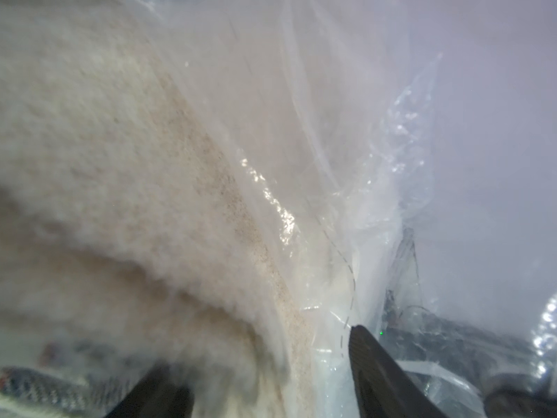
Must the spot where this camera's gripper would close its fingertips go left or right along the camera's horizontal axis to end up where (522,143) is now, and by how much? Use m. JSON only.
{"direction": "right", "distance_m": 0.440}

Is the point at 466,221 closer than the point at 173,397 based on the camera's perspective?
No

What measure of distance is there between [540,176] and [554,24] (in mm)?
223

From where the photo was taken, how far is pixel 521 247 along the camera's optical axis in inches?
18.40

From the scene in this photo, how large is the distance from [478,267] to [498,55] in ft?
1.328

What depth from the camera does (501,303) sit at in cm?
53.1

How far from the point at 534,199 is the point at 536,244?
89 millimetres

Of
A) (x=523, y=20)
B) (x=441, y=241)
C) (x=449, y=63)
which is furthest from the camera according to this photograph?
(x=441, y=241)

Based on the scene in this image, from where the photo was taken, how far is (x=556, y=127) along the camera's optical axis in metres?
0.381

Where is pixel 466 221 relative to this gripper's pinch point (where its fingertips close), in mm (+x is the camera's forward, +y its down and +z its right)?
(419, -24, 418)

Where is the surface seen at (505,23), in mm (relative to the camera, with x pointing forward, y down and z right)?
(372, -284, 373)

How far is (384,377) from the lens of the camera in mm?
69

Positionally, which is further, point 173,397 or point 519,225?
point 519,225

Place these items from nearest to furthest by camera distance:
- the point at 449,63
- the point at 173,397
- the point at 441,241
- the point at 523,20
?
the point at 173,397
the point at 523,20
the point at 449,63
the point at 441,241

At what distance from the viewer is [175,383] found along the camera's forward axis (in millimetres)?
71

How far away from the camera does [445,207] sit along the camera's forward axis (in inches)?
21.16

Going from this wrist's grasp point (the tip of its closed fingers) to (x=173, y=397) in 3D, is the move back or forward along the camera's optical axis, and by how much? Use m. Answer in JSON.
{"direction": "back", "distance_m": 0.027}

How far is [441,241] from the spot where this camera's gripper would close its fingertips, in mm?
612

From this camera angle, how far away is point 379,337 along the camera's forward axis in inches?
16.62

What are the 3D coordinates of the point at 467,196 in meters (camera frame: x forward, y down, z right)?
(0.498, -0.026, 0.408)

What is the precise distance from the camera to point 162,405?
65mm

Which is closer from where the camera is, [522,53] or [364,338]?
[364,338]

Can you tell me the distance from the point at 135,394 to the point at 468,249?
0.667 m

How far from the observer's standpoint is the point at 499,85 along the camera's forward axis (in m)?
0.406

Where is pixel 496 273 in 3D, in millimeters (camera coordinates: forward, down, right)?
(513, 135, 485)

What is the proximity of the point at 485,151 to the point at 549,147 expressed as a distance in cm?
8.4
